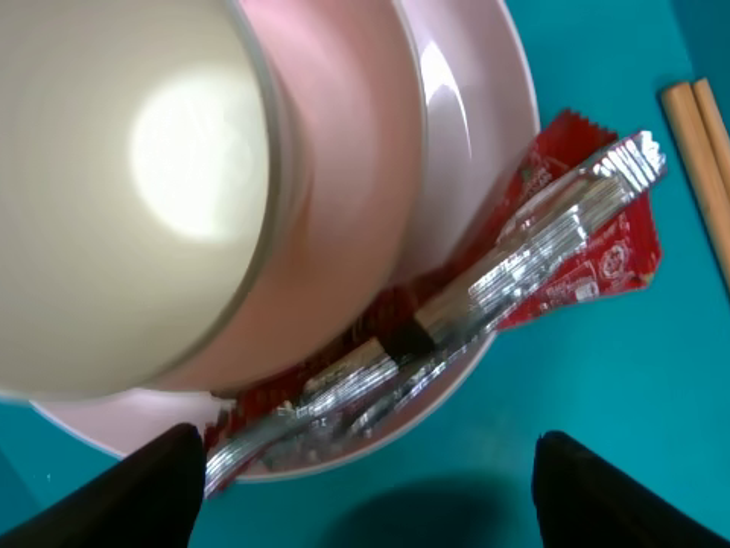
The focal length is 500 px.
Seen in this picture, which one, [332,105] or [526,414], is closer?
[332,105]

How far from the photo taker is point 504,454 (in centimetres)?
17.8

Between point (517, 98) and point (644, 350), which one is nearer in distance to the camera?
point (517, 98)

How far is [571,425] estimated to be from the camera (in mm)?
174

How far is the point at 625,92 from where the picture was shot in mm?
149

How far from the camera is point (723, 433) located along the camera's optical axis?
0.561 ft

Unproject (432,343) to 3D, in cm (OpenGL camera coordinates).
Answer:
(1.6, -1.6, -11.6)

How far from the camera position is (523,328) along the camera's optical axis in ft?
0.548

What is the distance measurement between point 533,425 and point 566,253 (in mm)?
85

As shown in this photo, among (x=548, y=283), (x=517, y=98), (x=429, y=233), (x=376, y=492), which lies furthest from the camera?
(x=376, y=492)

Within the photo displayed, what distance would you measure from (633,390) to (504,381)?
4.5 cm

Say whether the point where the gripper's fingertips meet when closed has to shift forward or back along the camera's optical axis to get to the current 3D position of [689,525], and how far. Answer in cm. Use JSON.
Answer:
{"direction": "back", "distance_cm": 3.6}

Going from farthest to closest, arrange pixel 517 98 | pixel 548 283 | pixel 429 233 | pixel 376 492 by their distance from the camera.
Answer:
pixel 376 492
pixel 429 233
pixel 517 98
pixel 548 283

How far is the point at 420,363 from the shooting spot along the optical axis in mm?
119

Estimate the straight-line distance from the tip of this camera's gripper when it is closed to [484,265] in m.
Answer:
0.050

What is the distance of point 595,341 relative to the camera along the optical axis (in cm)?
16.7

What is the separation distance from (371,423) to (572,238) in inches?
2.60

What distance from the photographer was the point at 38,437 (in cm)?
19.1

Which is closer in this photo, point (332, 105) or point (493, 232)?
point (493, 232)

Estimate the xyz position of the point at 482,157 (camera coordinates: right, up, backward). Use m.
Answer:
(0.037, 0.036, -0.155)

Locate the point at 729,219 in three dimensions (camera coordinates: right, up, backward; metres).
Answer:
(0.115, 0.017, -0.153)

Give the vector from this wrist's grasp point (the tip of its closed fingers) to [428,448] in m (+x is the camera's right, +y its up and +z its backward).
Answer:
(0.023, -0.030, -0.085)

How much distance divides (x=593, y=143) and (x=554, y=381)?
0.085m

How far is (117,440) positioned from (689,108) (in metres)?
0.218

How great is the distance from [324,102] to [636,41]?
0.313 feet

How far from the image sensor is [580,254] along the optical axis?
0.119 m

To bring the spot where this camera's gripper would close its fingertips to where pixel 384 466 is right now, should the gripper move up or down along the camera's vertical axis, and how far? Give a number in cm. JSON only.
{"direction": "down", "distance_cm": 3.7}
